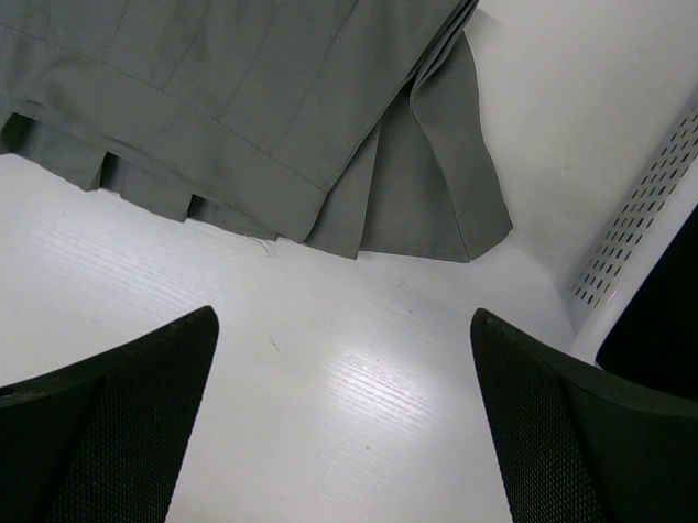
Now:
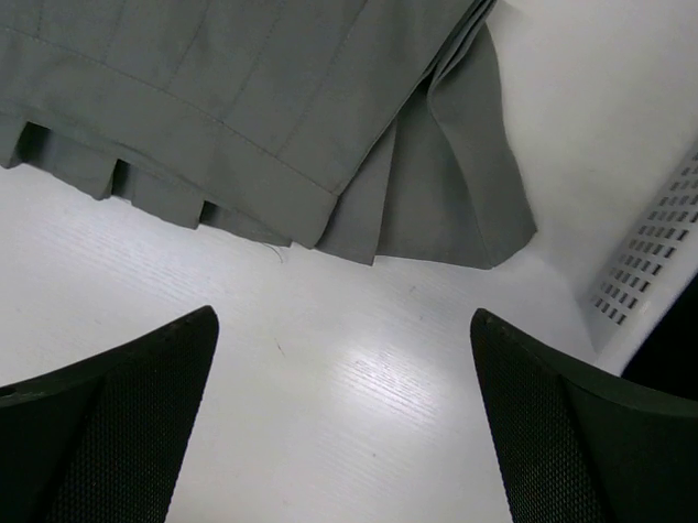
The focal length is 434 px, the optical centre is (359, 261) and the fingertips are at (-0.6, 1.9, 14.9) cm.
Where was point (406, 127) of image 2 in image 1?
[389, 128]
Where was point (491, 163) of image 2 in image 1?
[469, 162]
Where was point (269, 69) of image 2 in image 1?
[262, 71]
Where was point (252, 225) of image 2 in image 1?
[240, 219]
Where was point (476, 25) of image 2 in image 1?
[455, 33]
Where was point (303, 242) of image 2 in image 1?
[293, 237]
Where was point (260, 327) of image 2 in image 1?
[254, 324]
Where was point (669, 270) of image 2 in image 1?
[638, 254]
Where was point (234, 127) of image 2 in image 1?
[229, 125]
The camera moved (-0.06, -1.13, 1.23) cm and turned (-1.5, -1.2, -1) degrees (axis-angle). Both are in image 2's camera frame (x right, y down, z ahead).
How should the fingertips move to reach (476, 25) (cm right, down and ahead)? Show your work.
Same point in image 1: (455, 33)
Lens distortion: small
Corrected for the turn = (455, 33) rotated by (1.5, 1.2, 1) degrees = (470, 19)
Disparity in x = 470 - 476 = -6 px, too small to triangulate
Depth ≈ 24.2 cm
Right of the camera ≈ 6.6 cm
Down from the camera ≈ -13.3 cm
From the fingertips = (right, down, depth) - fingertips = (6.6, -13.3, 24.2) - (-0.6, 1.9, 14.9) = (7.2, -15.2, 9.3) cm
Between the fingers? no
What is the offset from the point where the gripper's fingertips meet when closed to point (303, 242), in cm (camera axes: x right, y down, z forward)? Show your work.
Same point in image 1: (293, 237)
Lens distortion: small, but there's too little parallax to triangulate reliably
Depth ≈ 27.6 cm
Right of the camera = (x - centre x) × depth / focal length = (303 - 359) × 27.6 / 434 = -3.6 cm
Down from the camera = (y - centre y) × depth / focal length = (242 - 261) × 27.6 / 434 = -1.2 cm
From the fingertips = (right, down, depth) - fingertips = (-3.6, -1.2, 27.6) - (-0.6, 1.9, 14.9) = (-3.0, -3.1, 12.7) cm
Between the fingers? no
